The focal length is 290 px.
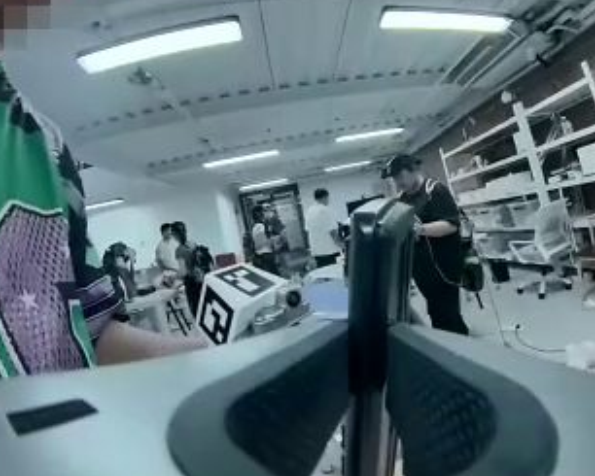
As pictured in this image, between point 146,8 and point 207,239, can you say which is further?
point 207,239

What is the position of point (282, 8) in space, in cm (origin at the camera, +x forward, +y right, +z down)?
(193.7, -20.8, -179.3)

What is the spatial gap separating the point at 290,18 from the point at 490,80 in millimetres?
2846

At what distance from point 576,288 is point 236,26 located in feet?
11.833

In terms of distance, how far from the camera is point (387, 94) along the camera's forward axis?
347.9cm

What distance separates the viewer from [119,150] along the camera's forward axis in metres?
4.212

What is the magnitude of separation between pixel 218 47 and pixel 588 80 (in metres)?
3.310

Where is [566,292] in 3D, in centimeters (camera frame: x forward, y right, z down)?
(205.0, 244.7, 64.3)

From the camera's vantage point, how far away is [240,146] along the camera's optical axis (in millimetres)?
4541

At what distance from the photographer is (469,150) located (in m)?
3.737

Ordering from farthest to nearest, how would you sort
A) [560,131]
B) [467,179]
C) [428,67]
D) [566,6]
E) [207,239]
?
[207,239]
[467,179]
[428,67]
[560,131]
[566,6]

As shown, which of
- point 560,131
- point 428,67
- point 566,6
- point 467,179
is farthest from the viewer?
point 467,179

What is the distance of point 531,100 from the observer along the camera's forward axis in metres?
2.654

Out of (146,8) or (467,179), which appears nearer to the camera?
(146,8)

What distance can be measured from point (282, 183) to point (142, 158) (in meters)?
2.339

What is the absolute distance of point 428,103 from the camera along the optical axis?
379.8cm

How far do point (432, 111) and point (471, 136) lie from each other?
78.1cm

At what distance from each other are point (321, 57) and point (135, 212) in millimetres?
3868

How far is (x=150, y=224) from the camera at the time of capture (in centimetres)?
481.6

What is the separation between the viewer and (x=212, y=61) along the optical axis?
2.575 metres

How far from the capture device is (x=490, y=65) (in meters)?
2.536

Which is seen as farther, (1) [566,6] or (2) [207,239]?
(2) [207,239]

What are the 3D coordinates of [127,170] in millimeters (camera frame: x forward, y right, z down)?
(4639, -2825, -1004)
